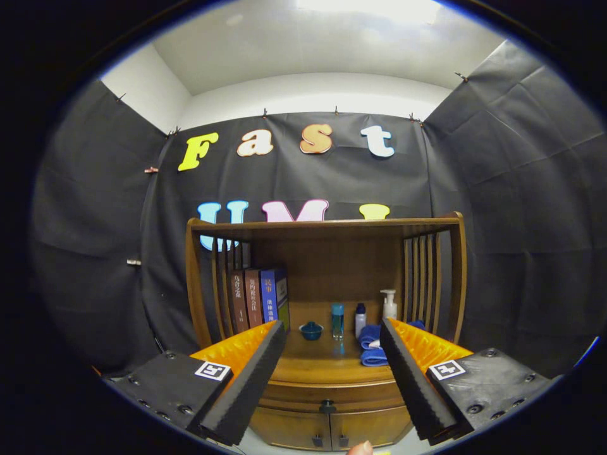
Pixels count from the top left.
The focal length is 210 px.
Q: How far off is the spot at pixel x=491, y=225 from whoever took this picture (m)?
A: 0.625
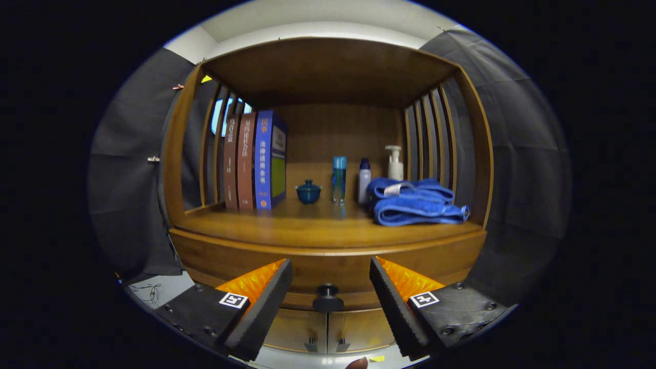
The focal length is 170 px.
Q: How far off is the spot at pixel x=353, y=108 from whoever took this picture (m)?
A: 0.494
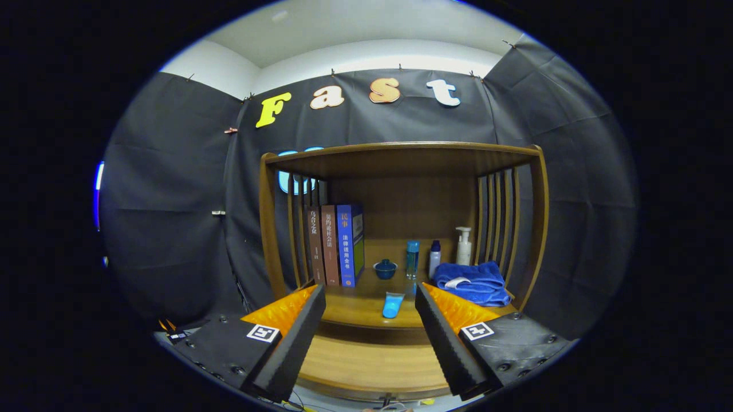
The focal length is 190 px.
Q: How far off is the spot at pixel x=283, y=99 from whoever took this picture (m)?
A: 1.017
